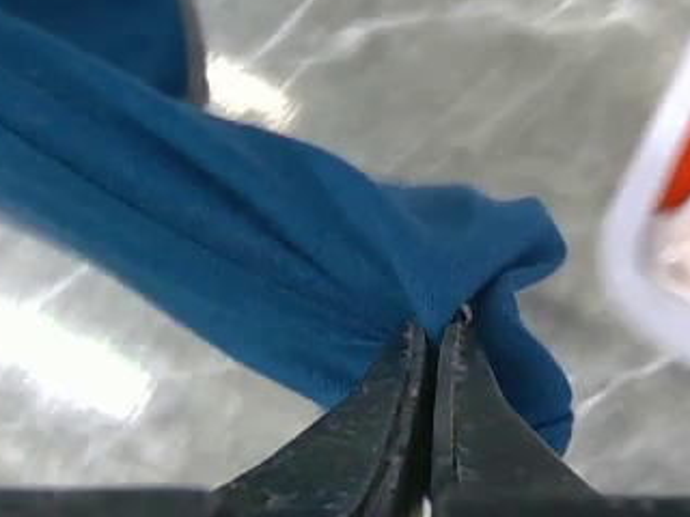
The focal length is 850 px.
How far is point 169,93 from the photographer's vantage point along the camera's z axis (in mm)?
424

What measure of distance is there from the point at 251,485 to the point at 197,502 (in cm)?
4.9

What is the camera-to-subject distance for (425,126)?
0.417 meters

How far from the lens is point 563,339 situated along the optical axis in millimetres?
412

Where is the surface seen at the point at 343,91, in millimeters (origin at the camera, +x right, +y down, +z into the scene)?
(0, -82, 421)

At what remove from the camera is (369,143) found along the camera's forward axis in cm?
42.0

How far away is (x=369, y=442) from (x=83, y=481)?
37.7cm

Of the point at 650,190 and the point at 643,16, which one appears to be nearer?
the point at 650,190

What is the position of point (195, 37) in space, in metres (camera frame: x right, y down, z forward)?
(-0.072, -0.109, 0.427)

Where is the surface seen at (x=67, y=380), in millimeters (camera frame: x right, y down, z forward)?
(-133, 59, 436)

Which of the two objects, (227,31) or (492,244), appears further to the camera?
(227,31)

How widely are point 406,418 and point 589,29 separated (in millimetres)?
355

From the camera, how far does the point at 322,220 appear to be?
18.2 cm

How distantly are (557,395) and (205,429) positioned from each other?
292mm

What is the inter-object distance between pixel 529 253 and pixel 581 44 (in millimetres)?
284

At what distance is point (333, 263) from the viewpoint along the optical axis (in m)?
0.178

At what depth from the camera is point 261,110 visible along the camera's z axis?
424 millimetres

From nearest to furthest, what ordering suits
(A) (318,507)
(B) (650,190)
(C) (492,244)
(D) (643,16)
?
(A) (318,507)
(C) (492,244)
(B) (650,190)
(D) (643,16)

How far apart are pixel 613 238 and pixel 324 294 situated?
172 mm

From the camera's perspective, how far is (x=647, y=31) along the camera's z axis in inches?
15.97

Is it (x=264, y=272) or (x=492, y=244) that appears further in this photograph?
(x=264, y=272)

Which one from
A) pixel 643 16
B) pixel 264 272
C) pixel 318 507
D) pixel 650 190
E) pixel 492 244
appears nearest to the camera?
pixel 318 507

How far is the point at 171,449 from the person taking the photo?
1.416 ft
